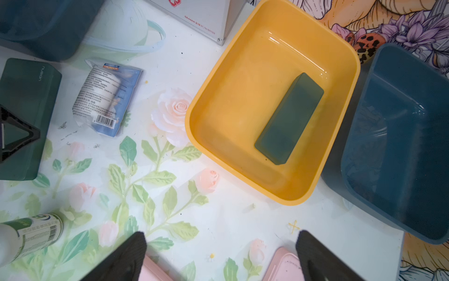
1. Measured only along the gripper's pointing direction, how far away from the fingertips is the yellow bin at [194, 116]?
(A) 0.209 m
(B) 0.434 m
A
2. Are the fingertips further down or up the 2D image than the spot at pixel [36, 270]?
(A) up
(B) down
A
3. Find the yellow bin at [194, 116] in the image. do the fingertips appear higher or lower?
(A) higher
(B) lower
B
